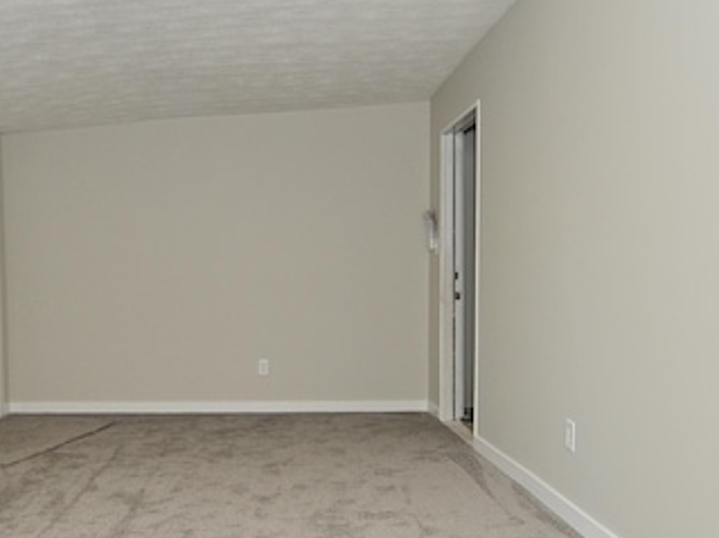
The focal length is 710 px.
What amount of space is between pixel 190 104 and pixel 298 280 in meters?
1.48

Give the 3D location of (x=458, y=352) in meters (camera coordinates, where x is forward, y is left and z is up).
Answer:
(5.00, -0.66, -0.58)

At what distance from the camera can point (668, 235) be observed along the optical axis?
2.24 metres

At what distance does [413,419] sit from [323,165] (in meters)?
1.98

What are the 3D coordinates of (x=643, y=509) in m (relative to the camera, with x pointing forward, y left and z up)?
(2.35, -0.90, -0.77)

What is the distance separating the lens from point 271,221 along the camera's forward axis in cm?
540

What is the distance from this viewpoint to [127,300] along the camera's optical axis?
5.32 metres

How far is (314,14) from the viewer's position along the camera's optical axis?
3331mm

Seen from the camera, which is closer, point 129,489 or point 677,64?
point 677,64

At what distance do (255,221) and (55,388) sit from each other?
2.04 meters

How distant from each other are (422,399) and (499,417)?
1.64 m

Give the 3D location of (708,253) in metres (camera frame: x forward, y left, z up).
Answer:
(2.04, -0.92, 0.03)

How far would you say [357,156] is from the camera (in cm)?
543

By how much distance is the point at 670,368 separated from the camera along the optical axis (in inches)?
86.9

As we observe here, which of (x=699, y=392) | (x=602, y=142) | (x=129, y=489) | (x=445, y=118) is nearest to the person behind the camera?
(x=699, y=392)

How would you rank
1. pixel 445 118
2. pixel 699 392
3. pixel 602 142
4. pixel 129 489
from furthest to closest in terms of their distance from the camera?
pixel 445 118, pixel 129 489, pixel 602 142, pixel 699 392

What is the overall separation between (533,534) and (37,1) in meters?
2.91

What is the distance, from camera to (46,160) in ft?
17.5

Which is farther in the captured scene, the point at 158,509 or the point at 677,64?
the point at 158,509

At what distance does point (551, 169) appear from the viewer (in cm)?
312

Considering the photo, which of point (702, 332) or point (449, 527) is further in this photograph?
point (449, 527)

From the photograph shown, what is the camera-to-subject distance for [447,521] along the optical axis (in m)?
2.93

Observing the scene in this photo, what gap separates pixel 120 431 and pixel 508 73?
3262mm
